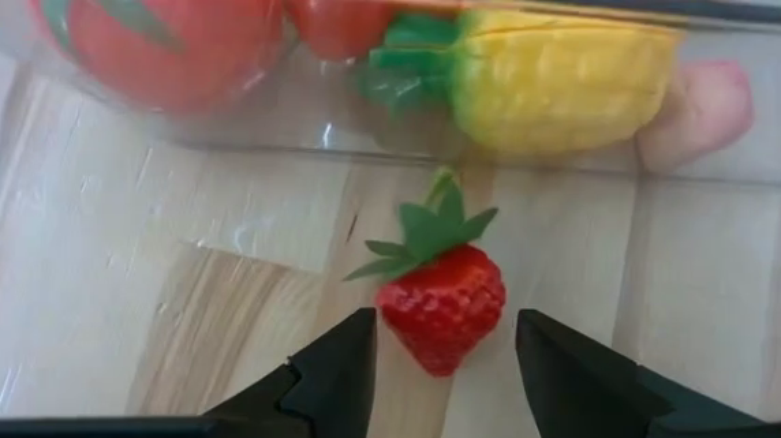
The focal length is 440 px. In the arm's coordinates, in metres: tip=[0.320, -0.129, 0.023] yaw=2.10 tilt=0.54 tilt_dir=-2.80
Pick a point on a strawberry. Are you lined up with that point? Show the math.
Strawberry: at (440, 303)
Spot straight below the gripper: (448, 327)
Offset right in the picture ~ -0.003 m
Offset up in the picture ~ 0.005 m
Picture right, in the arm's axes = (cos(yaw), sin(yaw)) = (cos(2.10), sin(2.10)) = (-0.505, 0.863)
Picture up, in the arm's axes = (-sin(yaw), cos(yaw)) = (-0.863, -0.505)
Move = offset right * picture right + offset up * picture up = -0.003 * (-0.505, 0.863) + 0.005 * (-0.863, -0.505) = (-0.003, -0.005) m
Goal = tip + move = (0.320, -0.129) + (-0.003, -0.005) = (0.317, -0.134) m
Distance to move = sqrt((-0.003)**2 + (-0.005)**2) = 0.006 m
Lined up (within 0.02 m)? 0.006 < 0.02, so yes
